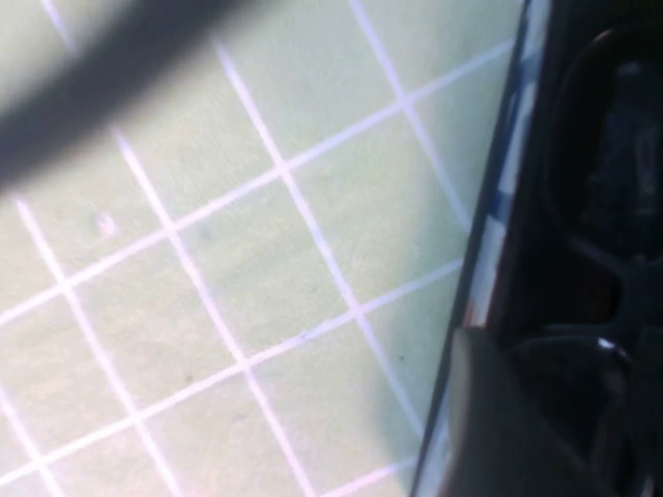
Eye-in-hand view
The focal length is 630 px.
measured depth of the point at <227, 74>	184 millimetres.
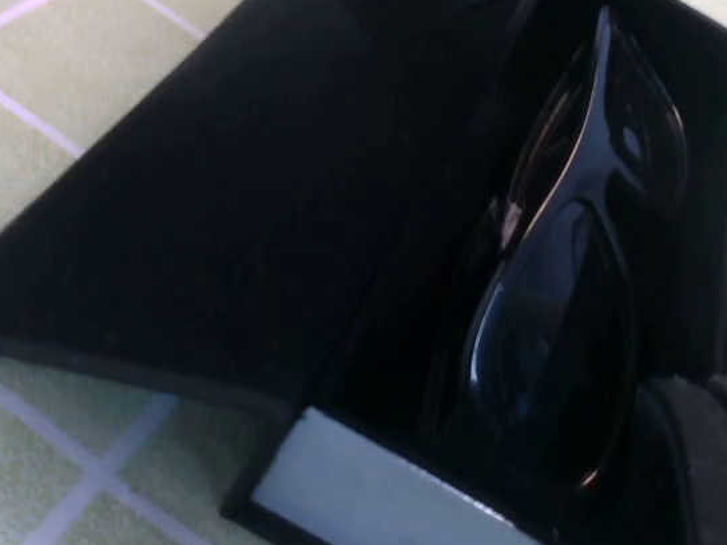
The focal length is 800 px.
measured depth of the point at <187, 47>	185 millimetres.
